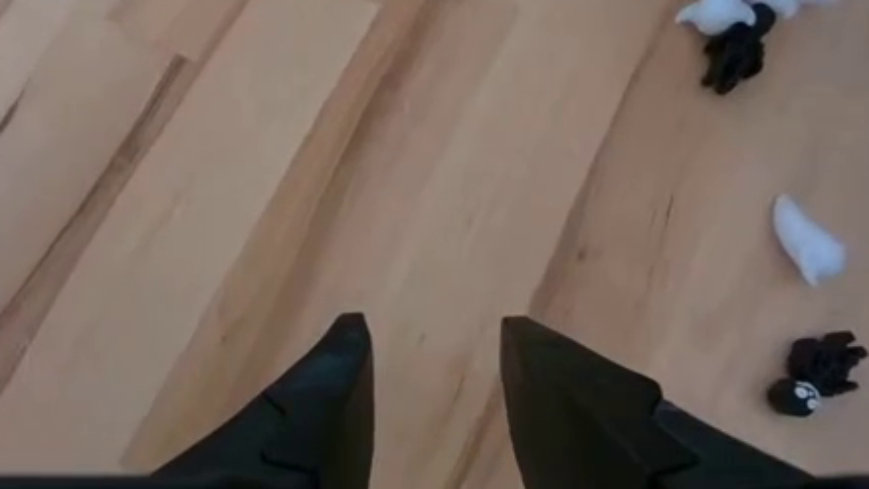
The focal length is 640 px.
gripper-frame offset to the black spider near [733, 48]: 0.11 metres to the right; 0.04 metres up; 0.14 metres forward.
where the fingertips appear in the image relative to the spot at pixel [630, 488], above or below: Above.
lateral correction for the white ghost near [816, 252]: Right.
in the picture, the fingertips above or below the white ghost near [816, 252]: Below.
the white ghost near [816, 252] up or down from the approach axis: Down.
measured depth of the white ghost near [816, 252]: 0.22 metres.
